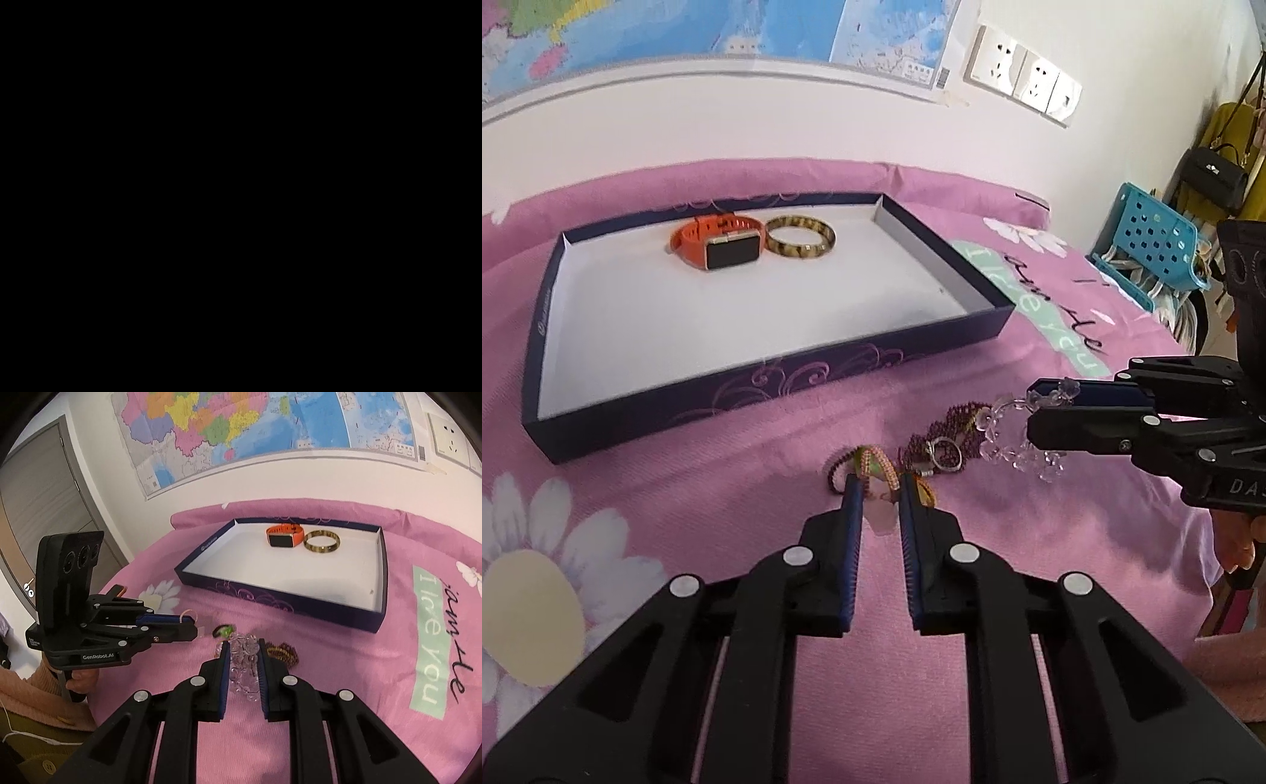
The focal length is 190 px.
measured distance the surface at [286, 736] to the surface at [261, 601] (meters)	0.148
the dark blue tray near [301, 600] ↔ the orange smartwatch near [285, 537] distance (meters)	0.142
the surface at [305, 493] vs the orange smartwatch near [285, 537] depth delta (meters)	0.054
viewer distance to the surface at [382, 553] (meters)	0.187
